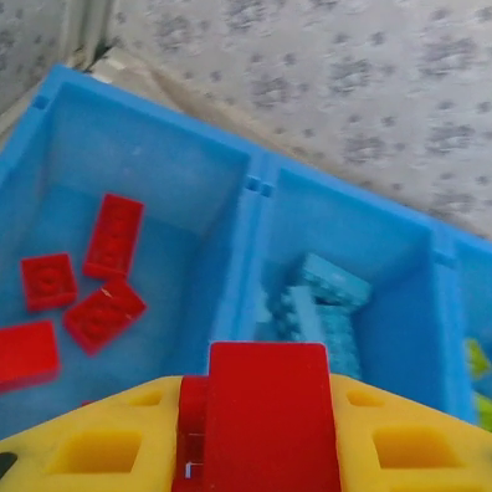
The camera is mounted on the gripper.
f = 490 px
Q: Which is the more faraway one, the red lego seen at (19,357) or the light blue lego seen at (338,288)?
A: the light blue lego
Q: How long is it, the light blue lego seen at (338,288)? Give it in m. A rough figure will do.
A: 0.06 m
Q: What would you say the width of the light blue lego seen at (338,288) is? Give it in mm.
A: 33 mm
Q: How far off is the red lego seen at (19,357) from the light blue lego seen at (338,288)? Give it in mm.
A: 245 mm
